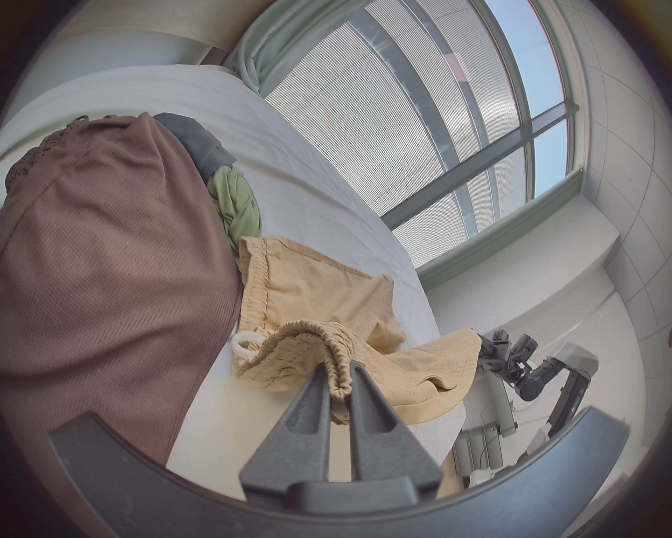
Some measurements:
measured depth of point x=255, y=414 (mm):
143
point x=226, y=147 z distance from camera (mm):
286
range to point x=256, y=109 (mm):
534
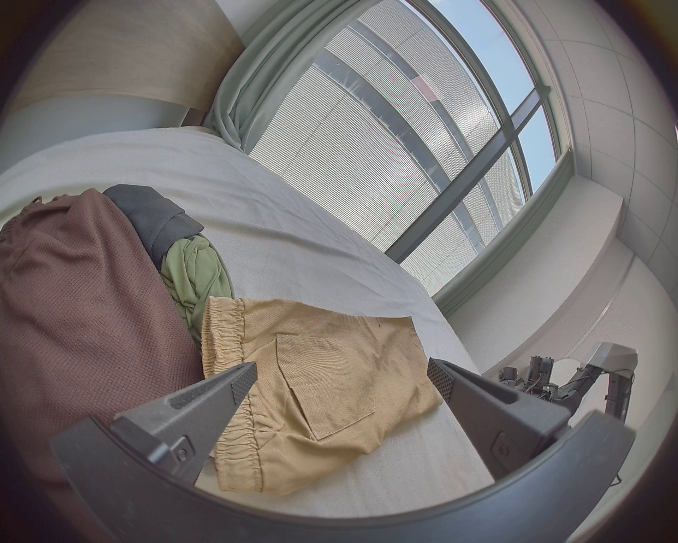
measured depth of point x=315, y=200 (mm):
1163
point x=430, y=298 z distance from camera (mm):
1346
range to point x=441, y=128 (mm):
954
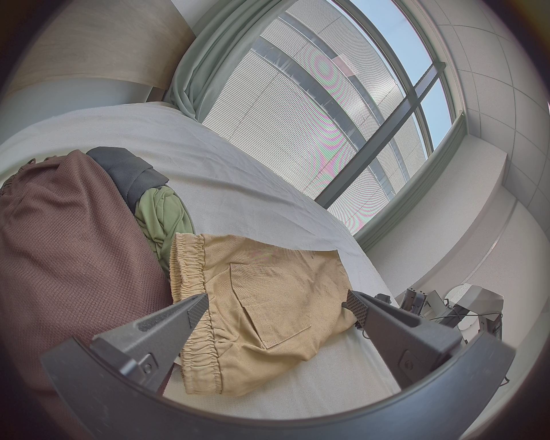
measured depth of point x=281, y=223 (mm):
483
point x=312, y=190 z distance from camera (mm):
1451
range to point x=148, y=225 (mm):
150
